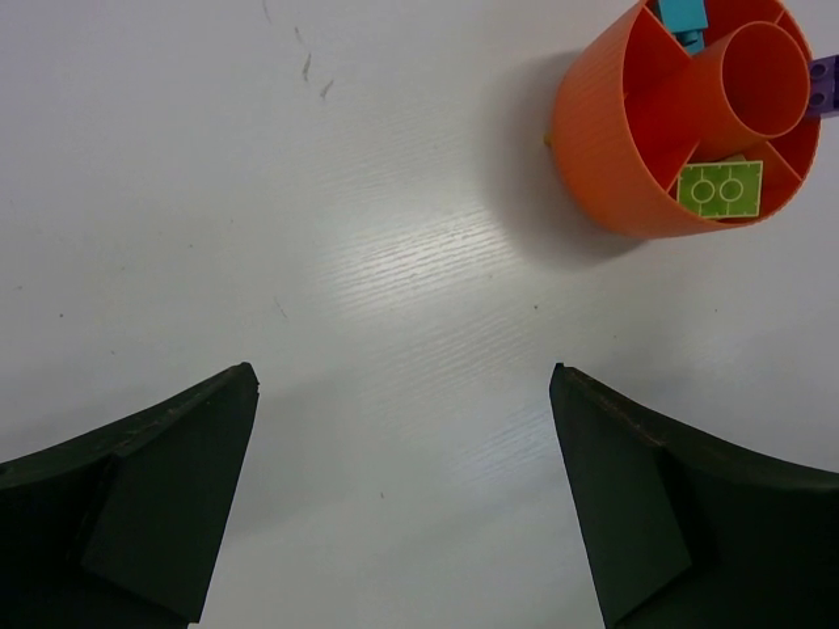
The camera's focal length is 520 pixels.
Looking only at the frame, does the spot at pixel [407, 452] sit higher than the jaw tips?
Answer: no
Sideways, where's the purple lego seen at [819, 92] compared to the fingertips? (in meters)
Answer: right by 0.238 m
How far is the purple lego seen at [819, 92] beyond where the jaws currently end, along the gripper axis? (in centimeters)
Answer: approx. 20.6 cm
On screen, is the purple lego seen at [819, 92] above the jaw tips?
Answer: yes
